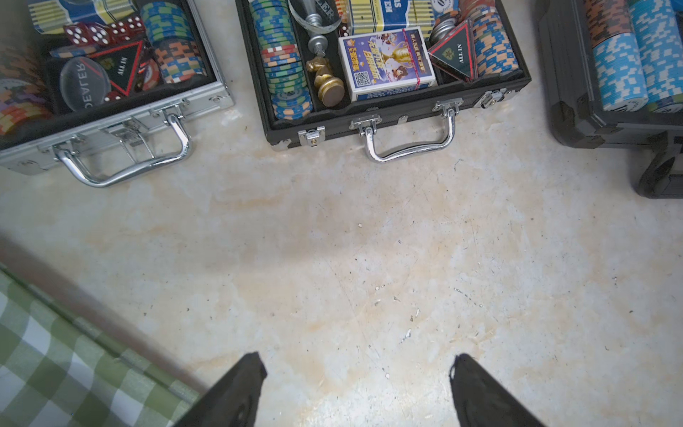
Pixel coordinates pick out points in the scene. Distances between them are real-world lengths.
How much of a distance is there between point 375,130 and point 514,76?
0.163m

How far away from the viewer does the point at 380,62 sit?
23.6 centimetres

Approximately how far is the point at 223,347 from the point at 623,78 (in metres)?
0.445

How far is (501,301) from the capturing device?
0.826ft

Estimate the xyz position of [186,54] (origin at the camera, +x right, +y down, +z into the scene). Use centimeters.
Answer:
(-15.1, -14.6, 22.8)

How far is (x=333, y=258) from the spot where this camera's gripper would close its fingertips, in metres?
0.147

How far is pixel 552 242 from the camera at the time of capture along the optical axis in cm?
26.7

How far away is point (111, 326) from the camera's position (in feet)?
0.702

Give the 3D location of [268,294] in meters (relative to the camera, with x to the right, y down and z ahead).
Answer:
(-0.074, 0.069, 0.230)

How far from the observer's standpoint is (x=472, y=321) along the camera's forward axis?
0.245 metres

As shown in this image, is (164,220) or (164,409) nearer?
(164,409)

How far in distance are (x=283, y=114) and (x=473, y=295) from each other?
258 mm

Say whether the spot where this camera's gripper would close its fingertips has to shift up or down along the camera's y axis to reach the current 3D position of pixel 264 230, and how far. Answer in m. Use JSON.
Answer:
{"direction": "up", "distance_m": 0.040}

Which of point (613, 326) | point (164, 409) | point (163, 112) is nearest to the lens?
point (164, 409)

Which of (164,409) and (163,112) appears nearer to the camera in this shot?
(164,409)

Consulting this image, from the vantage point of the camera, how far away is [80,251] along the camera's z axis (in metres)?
0.221

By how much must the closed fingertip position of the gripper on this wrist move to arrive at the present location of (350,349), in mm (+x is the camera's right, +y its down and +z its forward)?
(5, 67, 134)

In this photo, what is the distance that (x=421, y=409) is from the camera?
0.227 meters

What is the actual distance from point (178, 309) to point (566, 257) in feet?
1.328

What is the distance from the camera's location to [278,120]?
0.221 meters

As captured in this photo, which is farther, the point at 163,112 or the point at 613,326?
the point at 613,326

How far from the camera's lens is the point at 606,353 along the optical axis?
254mm

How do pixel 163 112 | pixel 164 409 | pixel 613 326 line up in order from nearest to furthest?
pixel 164 409 < pixel 163 112 < pixel 613 326

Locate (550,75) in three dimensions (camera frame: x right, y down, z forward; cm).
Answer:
(24.5, -16.0, 28.4)

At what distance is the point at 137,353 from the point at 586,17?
53.5cm

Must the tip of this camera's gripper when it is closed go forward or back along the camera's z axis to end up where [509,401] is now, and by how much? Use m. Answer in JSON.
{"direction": "back", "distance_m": 0.028}

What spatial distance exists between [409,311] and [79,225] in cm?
32.7
